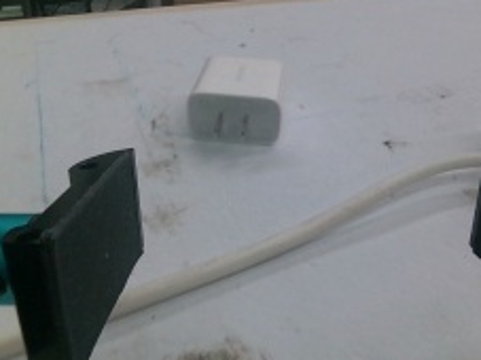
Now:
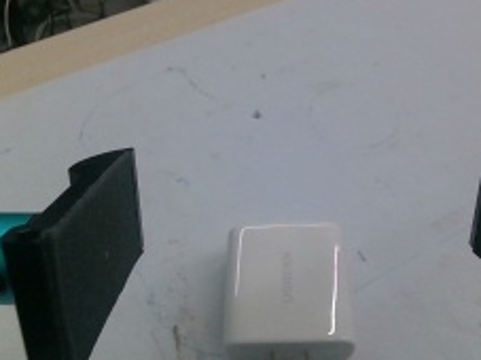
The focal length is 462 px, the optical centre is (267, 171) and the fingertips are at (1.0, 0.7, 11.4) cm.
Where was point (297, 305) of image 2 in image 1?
[245, 82]
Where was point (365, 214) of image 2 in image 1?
[310, 90]
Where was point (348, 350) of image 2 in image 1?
[276, 123]
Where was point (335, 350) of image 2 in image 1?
[267, 120]
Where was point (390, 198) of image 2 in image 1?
[331, 85]
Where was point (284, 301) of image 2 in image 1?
[237, 80]
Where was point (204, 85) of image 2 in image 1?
[207, 30]
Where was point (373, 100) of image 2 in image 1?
[331, 47]
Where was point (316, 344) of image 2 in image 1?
[255, 101]
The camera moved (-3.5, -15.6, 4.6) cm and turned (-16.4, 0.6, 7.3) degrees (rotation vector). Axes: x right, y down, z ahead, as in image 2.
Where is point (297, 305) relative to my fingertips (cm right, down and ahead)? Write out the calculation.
Same point in image 1: (245, 82)
Lens distortion: small
Corrected for the turn = (245, 82) rotated by (16.4, -0.6, -7.3) degrees = (216, -63)
Shift in y = -63 − 305 = -368 px
Pixels from centre = -63 − 171 = -234 px
Depth = (focal length × move down − pixels from centre × move ahead) ÷ shift = (462 × (-15.6) − (-234) × 4.6) ÷ (-368) = (-7207.2 − (-1076.4)) ÷ (-368) = -6130.8 ÷ (-368) = 16.7 cm
Right of the camera = (x − centre x) × depth ÷ focal length = (297 − 267) × 16.7 ÷ 462 = 1.1 cm
Down from the camera = (y − centre y) × depth ÷ focal length = (305 − 171) × 16.7 ÷ 462 = 4.8 cm
Offset = (right, down, depth) − fingertips = (1.1, 4.8, 16.7) − (1.0, 0.7, 11.4) = (0.1, 4.1, 5.3) cm
Would closing now pinch that exact spot? no
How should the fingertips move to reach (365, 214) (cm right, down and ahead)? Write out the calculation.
Same point in image 1: (310, 90)
Lens distortion: small
Corrected for the turn = (310, 90) rotated by (16.4, -0.6, -7.3) degrees = (288, -63)
Shift in y = -63 − 214 = -277 px
Pixels from centre = -63 − 171 = -234 px
Depth = (focal length × move down − pixels from centre × move ahead) ÷ shift = (462 × (-15.6) − (-234) × 4.6) ÷ (-277) = (-7207.2 − (-1076.4)) ÷ (-277) = -6130.8 ÷ (-277) = 22.1 cm
Right of the camera = (x − centre x) × depth ÷ focal length = (365 − 267) × 22.1 ÷ 462 = 4.7 cm
Down from the camera = (y − centre y) × depth ÷ focal length = (214 − 171) × 22.1 ÷ 462 = 2.1 cm
Offset = (right, down, depth) − fingertips = (4.7, 2.1, 22.1) − (1.0, 0.7, 11.4) = (3.7, 1.4, 10.7) cm
Would closing now pinch that exact spot? no
